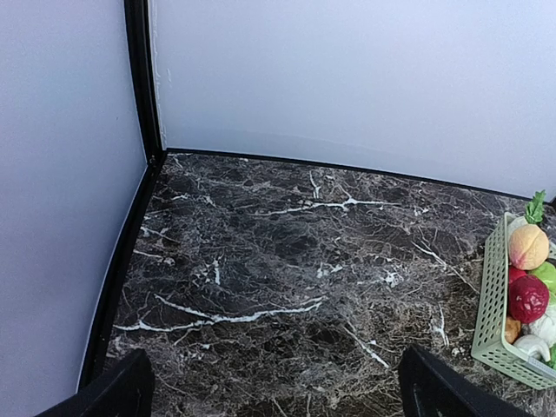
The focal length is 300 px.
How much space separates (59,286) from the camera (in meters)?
0.27

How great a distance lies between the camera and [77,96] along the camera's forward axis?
292 millimetres

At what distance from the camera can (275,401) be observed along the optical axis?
0.212ft

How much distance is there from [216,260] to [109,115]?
0.27 meters

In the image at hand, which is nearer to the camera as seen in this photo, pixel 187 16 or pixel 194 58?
pixel 187 16

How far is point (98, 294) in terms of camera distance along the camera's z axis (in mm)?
363

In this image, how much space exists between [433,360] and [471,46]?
1.854ft

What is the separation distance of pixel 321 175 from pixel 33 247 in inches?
19.07

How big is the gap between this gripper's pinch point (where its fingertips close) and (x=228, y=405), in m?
0.27

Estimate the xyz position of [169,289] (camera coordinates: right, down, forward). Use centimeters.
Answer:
(-13.7, 10.9, 38.1)

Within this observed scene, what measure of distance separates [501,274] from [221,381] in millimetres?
447

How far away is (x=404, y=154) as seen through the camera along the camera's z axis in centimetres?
59.0

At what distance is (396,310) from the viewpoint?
0.40 meters

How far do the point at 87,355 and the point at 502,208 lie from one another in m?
0.88

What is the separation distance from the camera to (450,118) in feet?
1.69

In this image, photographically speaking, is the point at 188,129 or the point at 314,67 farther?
the point at 188,129

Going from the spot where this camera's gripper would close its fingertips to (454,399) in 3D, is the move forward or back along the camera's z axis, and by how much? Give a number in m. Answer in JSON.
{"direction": "back", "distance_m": 0.035}

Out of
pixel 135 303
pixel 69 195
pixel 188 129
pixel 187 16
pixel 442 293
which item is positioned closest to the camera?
pixel 69 195

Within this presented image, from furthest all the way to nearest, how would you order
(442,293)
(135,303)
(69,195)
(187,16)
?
(442,293), (187,16), (135,303), (69,195)

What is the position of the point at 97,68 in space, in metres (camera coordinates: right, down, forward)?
(-0.235, -0.192, 0.327)

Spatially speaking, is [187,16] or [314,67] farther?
[314,67]

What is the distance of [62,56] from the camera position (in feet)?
0.80

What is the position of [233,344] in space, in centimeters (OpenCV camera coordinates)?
(-4.7, 16.8, 34.5)

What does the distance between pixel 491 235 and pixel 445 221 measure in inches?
4.18

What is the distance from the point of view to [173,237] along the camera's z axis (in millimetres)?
437

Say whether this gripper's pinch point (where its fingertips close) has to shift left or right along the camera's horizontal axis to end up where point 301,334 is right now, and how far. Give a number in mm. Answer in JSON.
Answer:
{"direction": "right", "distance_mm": 38}

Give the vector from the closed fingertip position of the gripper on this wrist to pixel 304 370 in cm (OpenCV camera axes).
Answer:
(4.0, 14.6, 24.0)
